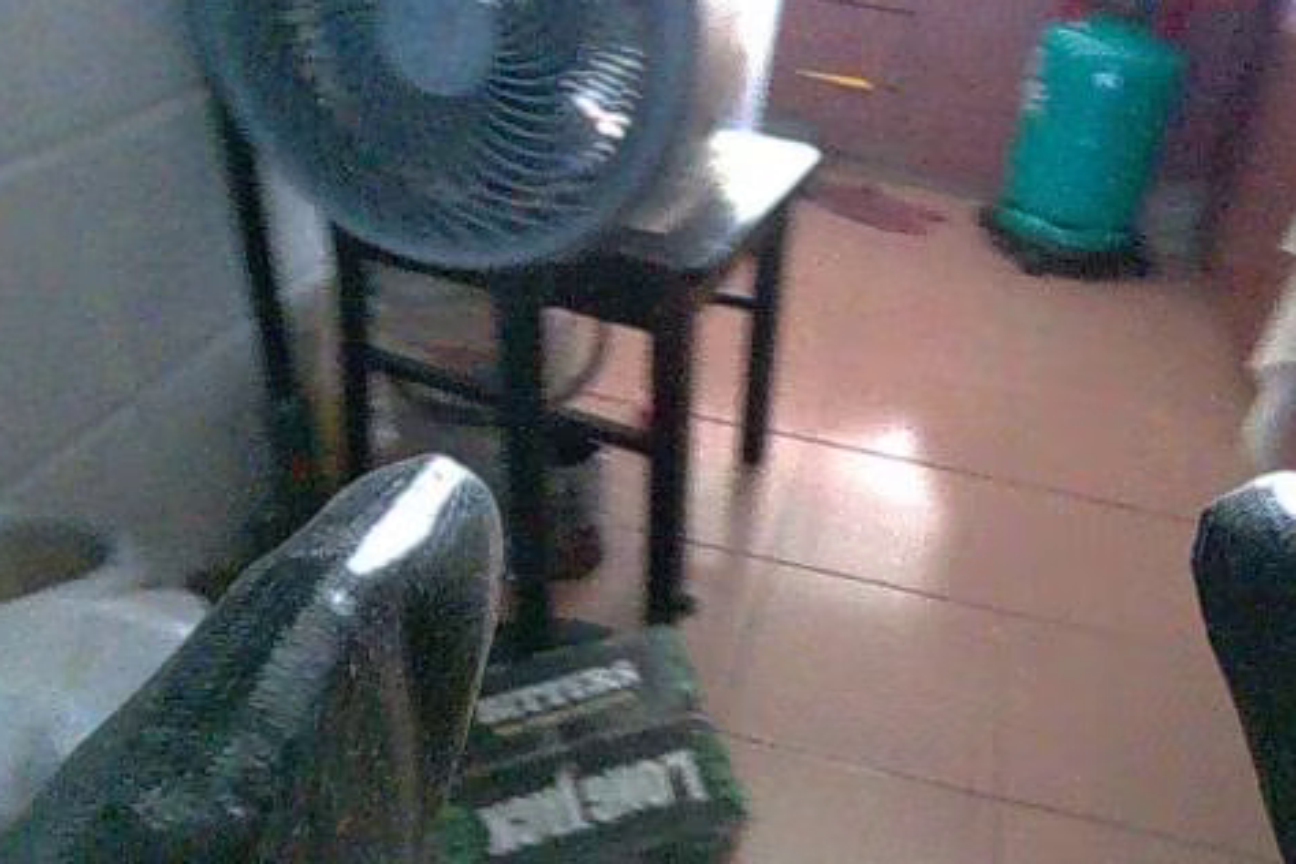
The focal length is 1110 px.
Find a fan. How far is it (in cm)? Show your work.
Pixel: (449, 4)
Opposite edges: (203, 42), (701, 42)
Apparent size = 701 - 203 = 498 px
Physical size ≈ 26.0 cm
Distance = focal length * physical size / apparent size = 1110 * 26.0 / 498 = 58.0 cm
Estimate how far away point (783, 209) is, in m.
1.16
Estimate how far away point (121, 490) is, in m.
0.93
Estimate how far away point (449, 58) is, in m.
0.56
